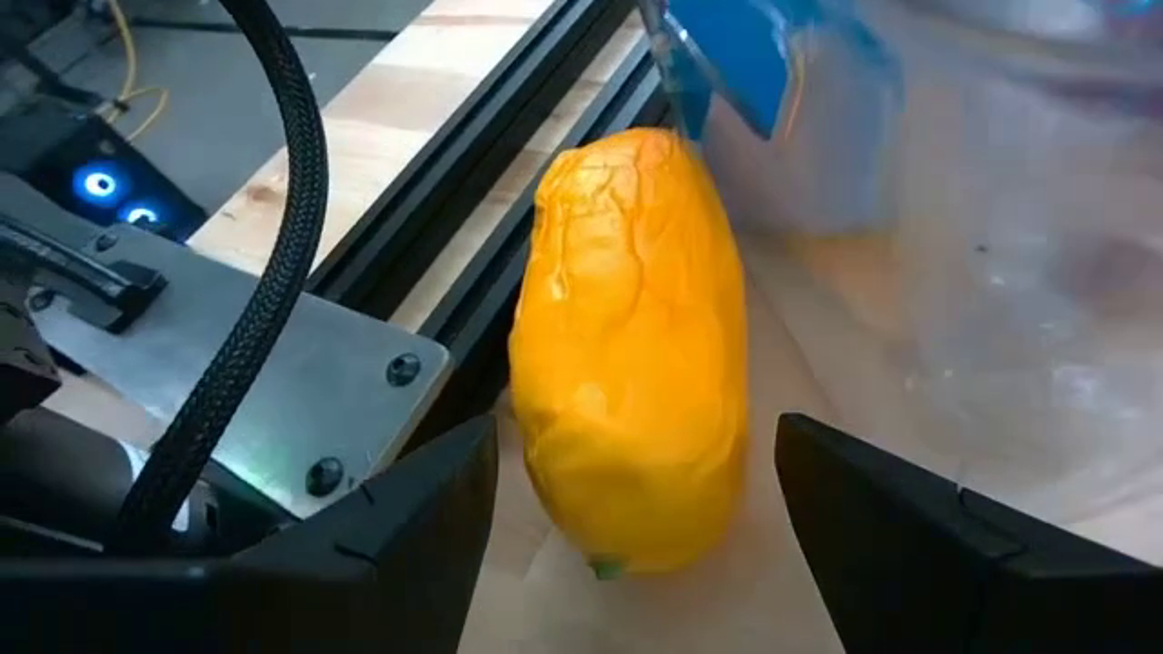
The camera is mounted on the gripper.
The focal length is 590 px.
If a wiper moved rightward across the whole photo, which would it pass later, the black frame rail located at [366, 278] or the yellow fruit located at [627, 342]? -> the yellow fruit
To reach the yellow fruit located at [627, 342] starting at the black frame rail located at [366, 278], which would be the wrong way to move in the image, right or left? -> left
If the gripper traveled in a straight line from the camera to each object, which trip would be shorter, the yellow fruit located at [627, 342] or the black frame rail located at [366, 278]? -> the yellow fruit
